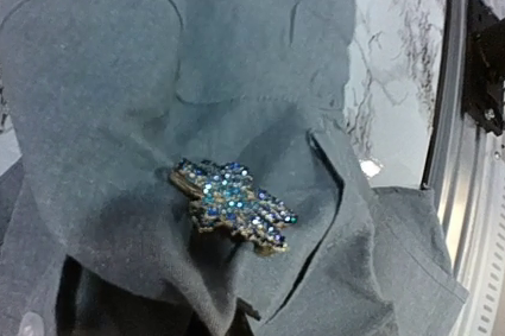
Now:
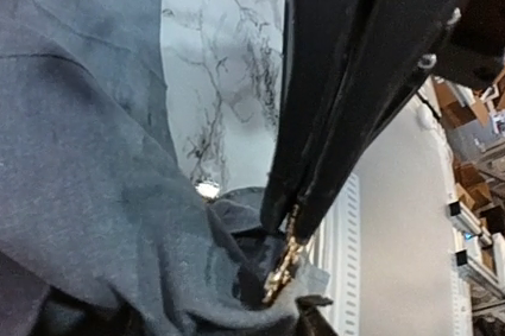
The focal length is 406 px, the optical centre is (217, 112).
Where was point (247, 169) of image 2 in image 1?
[395, 158]
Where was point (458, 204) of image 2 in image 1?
out of view
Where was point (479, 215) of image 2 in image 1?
out of view
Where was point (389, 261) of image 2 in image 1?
out of view
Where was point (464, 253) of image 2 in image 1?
out of view
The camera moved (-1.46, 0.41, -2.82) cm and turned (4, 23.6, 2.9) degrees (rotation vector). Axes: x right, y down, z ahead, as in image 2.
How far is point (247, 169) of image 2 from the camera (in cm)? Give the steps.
In image 1: (395, 158)
Lens distortion: too large to triangulate
Depth by eye: about 34.7 cm
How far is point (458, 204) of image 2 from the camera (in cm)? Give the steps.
In image 1: out of view, so can't triangulate
Depth by eye: about 70.7 cm
